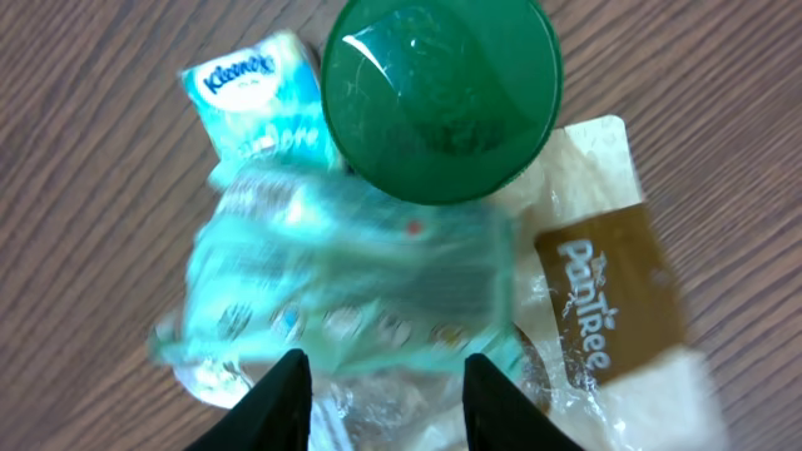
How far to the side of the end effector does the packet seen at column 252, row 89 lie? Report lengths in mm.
About 59mm to the left, I think.
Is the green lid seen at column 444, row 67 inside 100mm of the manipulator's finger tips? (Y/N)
Y
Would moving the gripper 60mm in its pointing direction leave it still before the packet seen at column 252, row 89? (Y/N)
Y
